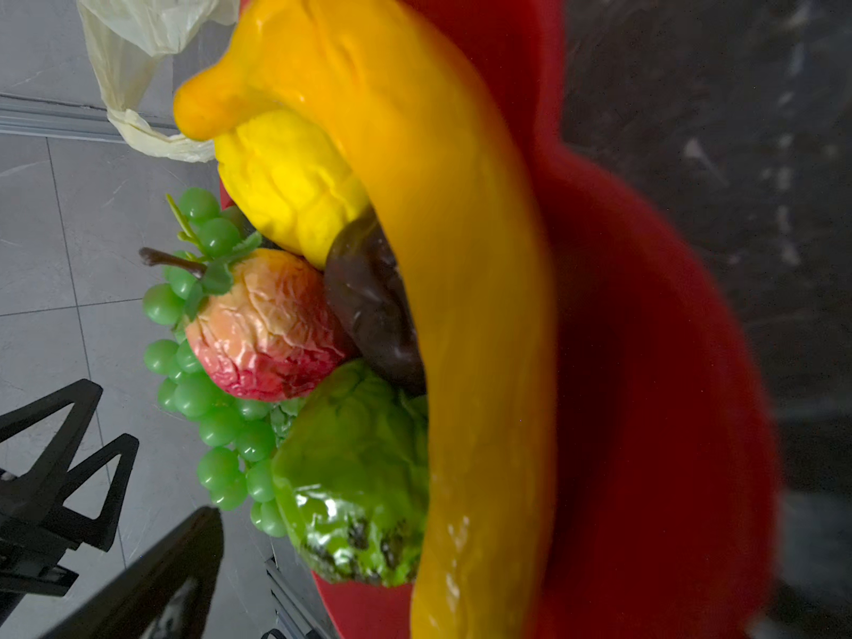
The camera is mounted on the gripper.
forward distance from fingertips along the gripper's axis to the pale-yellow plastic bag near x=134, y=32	7.2 in
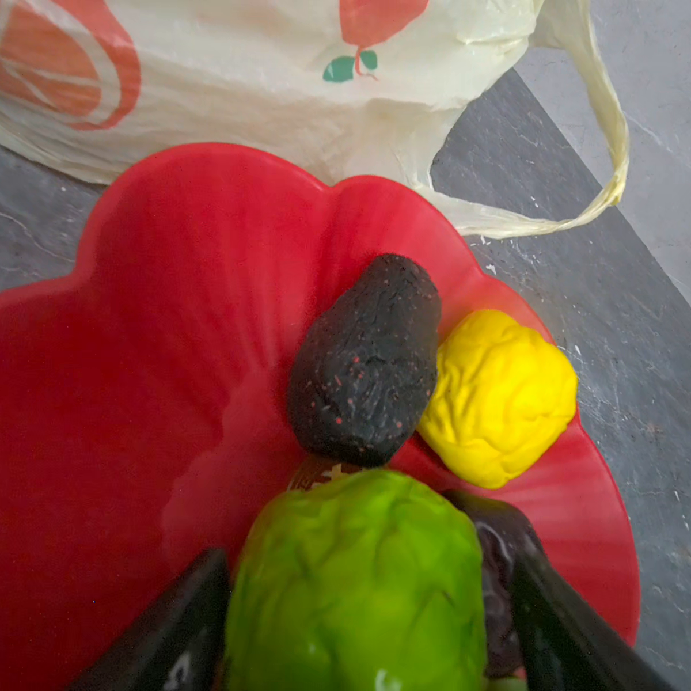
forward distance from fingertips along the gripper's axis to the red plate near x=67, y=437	0.7 in
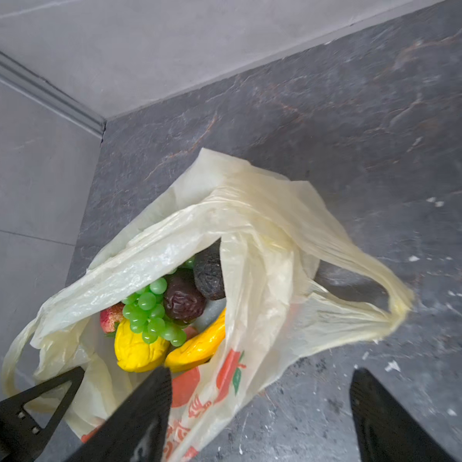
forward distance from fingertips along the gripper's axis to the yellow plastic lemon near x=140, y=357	6.1 in
